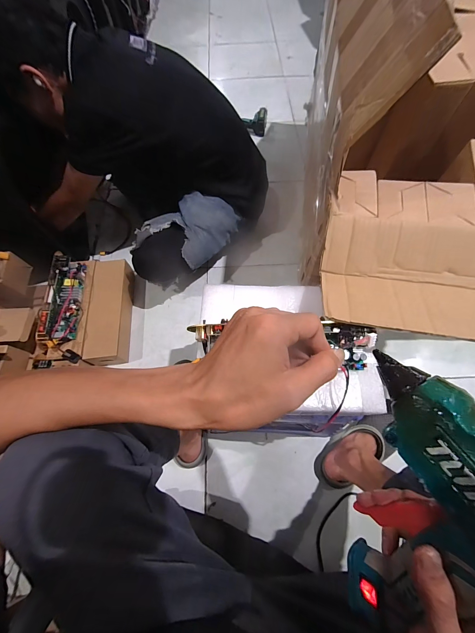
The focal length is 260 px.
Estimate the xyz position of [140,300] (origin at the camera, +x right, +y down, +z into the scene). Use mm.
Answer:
(-314, -52, 827)

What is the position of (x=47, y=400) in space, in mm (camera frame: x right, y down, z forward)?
(-152, 67, 205)

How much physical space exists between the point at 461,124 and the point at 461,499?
2.288ft

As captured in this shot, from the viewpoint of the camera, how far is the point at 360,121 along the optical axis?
30.4 centimetres

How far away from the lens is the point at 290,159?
109.8 centimetres

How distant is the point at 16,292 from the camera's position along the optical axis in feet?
2.26

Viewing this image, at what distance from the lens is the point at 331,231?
40.9 cm

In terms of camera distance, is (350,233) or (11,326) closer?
(350,233)

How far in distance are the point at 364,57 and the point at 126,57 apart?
0.49 m

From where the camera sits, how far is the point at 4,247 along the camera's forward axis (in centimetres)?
69.2

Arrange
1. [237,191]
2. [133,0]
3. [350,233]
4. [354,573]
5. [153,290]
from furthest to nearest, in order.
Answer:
[133,0]
[153,290]
[237,191]
[350,233]
[354,573]

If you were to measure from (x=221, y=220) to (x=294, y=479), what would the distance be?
0.69m

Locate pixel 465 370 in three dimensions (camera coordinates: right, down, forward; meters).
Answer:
(0.627, 0.149, 0.698)

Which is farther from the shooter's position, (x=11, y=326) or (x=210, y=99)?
(x=11, y=326)

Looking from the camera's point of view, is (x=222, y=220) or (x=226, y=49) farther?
(x=226, y=49)

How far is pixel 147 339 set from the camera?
769mm

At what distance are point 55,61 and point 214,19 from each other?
1.68 m

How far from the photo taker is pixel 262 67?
1.35 metres

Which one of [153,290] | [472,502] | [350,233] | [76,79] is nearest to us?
[472,502]

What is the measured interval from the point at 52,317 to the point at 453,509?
803mm

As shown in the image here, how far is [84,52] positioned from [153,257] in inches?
16.46

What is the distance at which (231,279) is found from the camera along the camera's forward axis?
83.8 cm

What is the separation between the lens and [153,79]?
0.53 m
